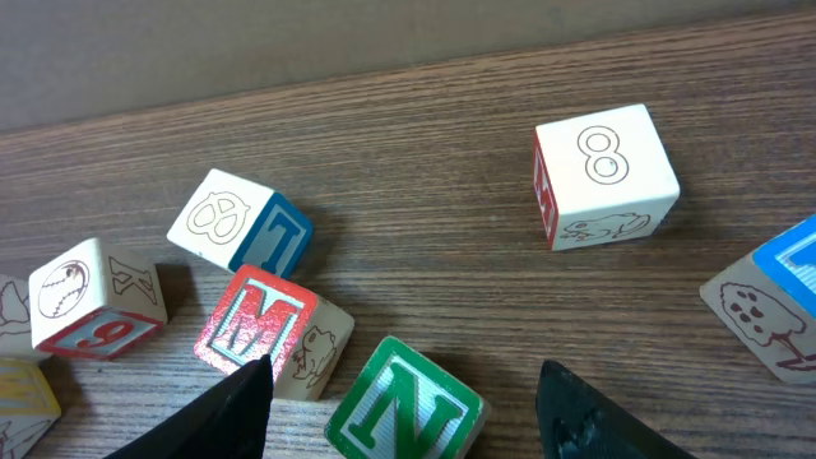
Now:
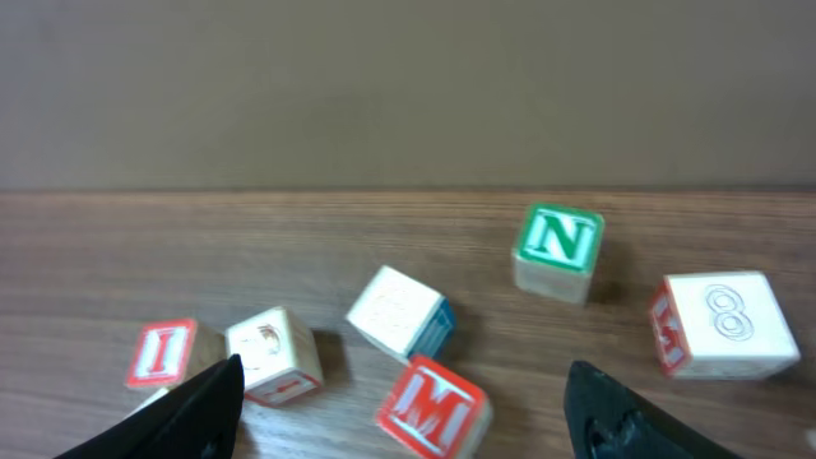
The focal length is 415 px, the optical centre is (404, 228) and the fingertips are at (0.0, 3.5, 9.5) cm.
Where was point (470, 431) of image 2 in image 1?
[301, 343]
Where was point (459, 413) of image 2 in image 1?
[289, 324]
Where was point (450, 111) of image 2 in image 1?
out of view
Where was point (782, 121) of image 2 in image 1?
out of view
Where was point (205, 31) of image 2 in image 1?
out of view
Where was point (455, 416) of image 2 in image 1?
[284, 328]
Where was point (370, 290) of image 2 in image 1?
[194, 200]
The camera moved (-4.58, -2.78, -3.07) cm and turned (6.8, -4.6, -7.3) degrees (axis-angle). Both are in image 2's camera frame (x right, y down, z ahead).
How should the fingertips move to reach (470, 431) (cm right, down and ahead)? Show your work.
Same point in image 1: (301, 343)
Lens distortion: small
Corrected for the turn = (301, 343) rotated by (-6.8, 4.6, 7.3) degrees = (315, 383)
Parallax in x = 315 − 470 = -155 px
Pixels from centre = 315 − 404 = -89 px
Depth = (focal length × move right − pixels from centre × move ahead) / parallax = (415 × (-4.58) − (-89) × (-3.07)) / (-155) = (-1900.7 − 273.23) / (-155) = -2173.93 / (-155) = 14.0 cm
Right of the camera = (x − centre x) × depth / focal length = (470 − 404) × 14.0 / 415 = 2.2 cm
Down from the camera = (y − centre y) × depth / focal length = (431 − 228) × 14.0 / 415 = 6.8 cm
Offset = (right, down, depth) − fingertips = (2.2, 6.8, 14.0) − (0.0, 3.5, 9.5) = (2.2, 3.3, 4.5) cm
If I closed now, would that point be between the fingertips? no
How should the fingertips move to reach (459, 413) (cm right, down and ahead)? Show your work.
Same point in image 1: (289, 324)
Lens distortion: small
Corrected for the turn = (289, 324) rotated by (-6.8, 4.6, 7.3) degrees = (306, 361)
Parallax in x = 306 − 459 = -153 px
Pixels from centre = 306 − 404 = -98 px
Depth = (focal length × move right − pixels from centre × move ahead) / parallax = (415 × (-4.58) − (-98) × (-3.07)) / (-153) = (-1900.7 − 300.86) / (-153) = -2201.56 / (-153) = 14.4 cm
Right of the camera = (x − centre x) × depth / focal length = (459 − 404) × 14.4 / 415 = 1.9 cm
Down from the camera = (y − centre y) × depth / focal length = (413 − 228) × 14.4 / 415 = 6.4 cm
Offset = (right, down, depth) − fingertips = (1.9, 6.4, 14.4) − (0.0, 3.5, 9.5) = (1.9, 2.9, 4.9) cm
If I closed now, would that point be between the fingertips? no
